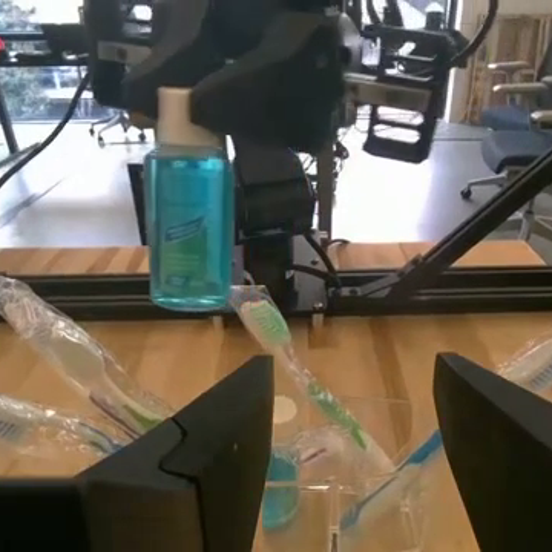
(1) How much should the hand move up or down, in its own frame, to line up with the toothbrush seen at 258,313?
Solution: Down by 1.7 inches
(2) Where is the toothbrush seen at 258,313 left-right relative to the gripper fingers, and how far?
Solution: Left by 1.5 inches
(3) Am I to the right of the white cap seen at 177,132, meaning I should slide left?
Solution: Yep
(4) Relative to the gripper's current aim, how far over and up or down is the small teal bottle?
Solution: Left by 2.3 inches, then up by 0.3 inches
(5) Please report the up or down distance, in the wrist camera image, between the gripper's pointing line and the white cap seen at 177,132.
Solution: Up by 1.7 inches
